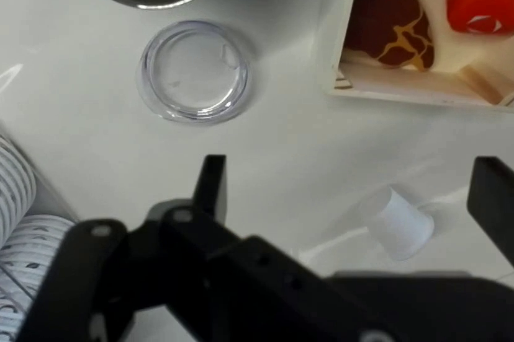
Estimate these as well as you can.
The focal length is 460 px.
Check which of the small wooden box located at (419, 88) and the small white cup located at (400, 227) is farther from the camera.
the small white cup
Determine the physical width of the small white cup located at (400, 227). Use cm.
6 cm
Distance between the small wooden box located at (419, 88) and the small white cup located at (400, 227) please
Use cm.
14 cm
